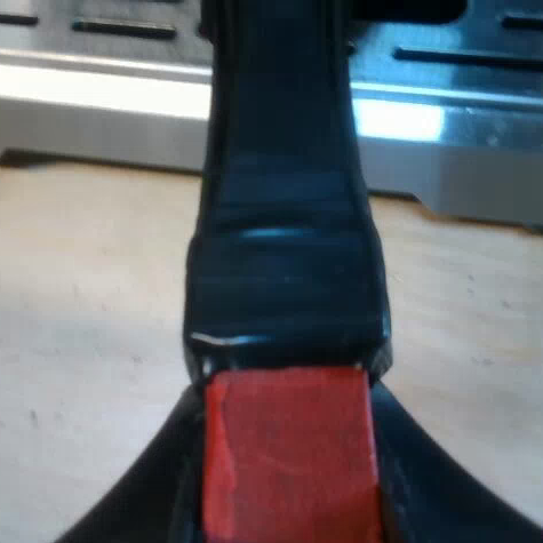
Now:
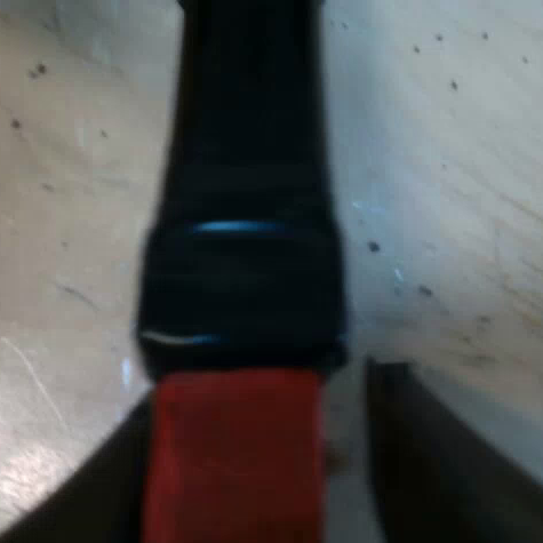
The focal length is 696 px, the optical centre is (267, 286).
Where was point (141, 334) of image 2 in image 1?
on the gripper
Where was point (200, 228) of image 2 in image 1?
moved
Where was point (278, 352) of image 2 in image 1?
moved
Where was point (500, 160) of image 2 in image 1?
out of view
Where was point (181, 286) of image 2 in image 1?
moved
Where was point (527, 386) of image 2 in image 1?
out of view
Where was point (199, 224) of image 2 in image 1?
moved
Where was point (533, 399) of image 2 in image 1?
out of view
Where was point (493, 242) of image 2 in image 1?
out of view
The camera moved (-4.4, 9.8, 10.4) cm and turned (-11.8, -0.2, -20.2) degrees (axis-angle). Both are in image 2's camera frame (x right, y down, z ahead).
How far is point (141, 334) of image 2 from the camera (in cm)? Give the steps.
In image 1: it moves with the camera, so can't triangulate
Depth by eye ≈ 10.3 cm
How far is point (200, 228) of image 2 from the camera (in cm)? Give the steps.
In image 1: it moved, so can't triangulate
Depth by eye ≈ 10.4 cm
